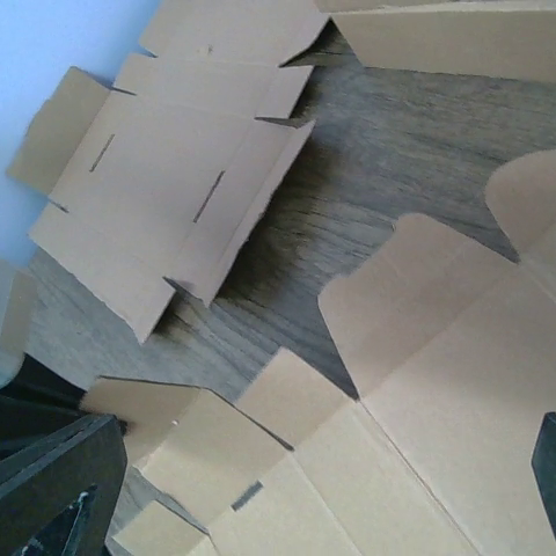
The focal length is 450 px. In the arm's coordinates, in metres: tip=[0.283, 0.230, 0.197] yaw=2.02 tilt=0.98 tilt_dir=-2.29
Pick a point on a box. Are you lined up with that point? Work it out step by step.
Box: at (513, 39)
Spot straight below the gripper: (499, 469)
Gap right in the image: about 0.053 m
Gap up in the image: about 0.248 m
Image right, in the arm's axes = (cos(yaw), sin(yaw)) = (cos(2.02), sin(2.02)) = (-0.434, 0.901)
Image up, in the arm's axes = (-sin(yaw), cos(yaw)) = (-0.901, -0.434)
Move = gap right * image right + gap up * image up = 0.053 * (-0.434, 0.901) + 0.248 * (-0.901, -0.434) = (-0.246, -0.060) m
Target = tip + move = (0.283, 0.230) + (-0.246, -0.060) = (0.037, 0.170) m
Length of the move = sqrt((-0.246)^2 + (-0.060)^2) = 0.253 m
Lined up (within 0.02 m)? 0.253 >= 0.02, so no
